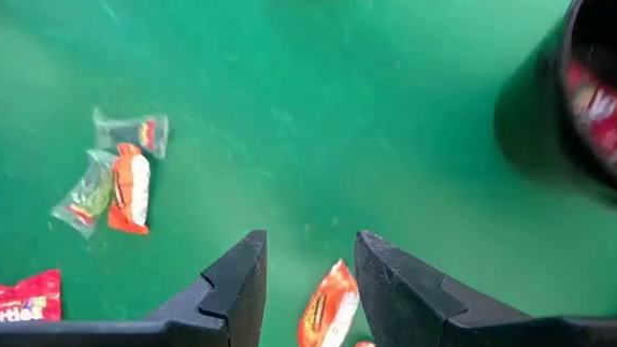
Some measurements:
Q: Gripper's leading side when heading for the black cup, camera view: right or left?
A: right
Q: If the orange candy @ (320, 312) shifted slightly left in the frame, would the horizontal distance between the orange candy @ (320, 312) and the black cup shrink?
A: no
